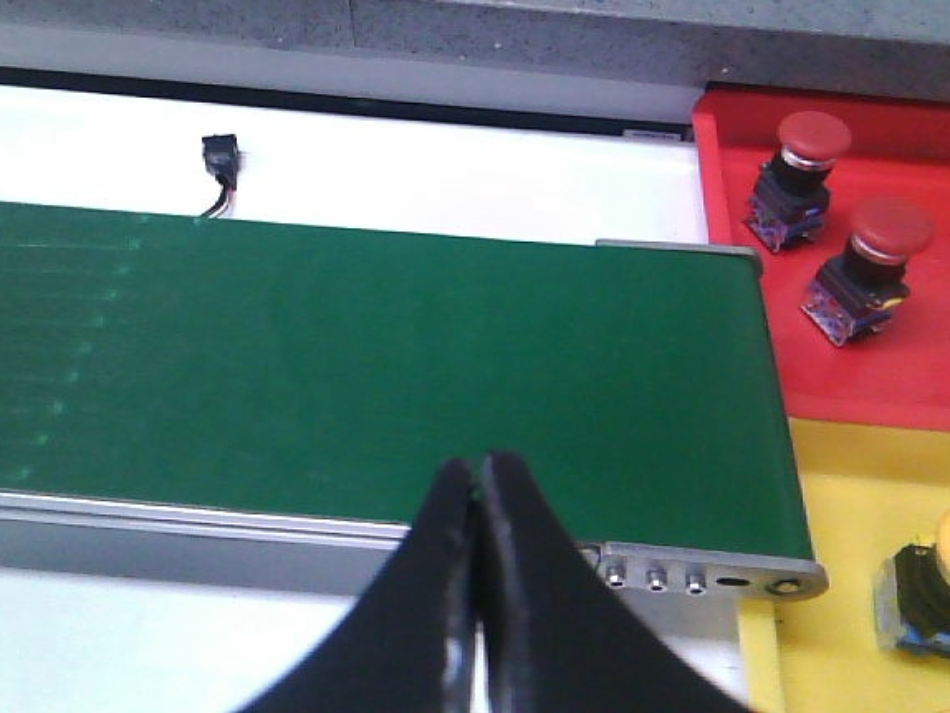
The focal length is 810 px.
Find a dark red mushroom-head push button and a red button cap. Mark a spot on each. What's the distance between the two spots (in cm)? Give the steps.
Dark red mushroom-head push button: pixel (790, 196), depth ≈ 45.4 cm
Red button cap: pixel (816, 134), depth ≈ 43.1 cm
Difference across the image ≈ 3.0 cm
Depth difference = 45.4 - 43.1 = 2.3 cm
Straight-line distance = √(difference across the image² + depth difference²) = √(3.0² + 2.3²) = 3.8 cm
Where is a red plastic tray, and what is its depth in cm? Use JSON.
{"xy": [937, 154], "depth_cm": 52.7}
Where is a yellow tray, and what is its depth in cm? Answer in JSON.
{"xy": [879, 482], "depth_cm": 38.3}
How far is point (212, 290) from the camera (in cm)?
36.5
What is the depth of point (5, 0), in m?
0.51
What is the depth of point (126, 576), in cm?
34.8
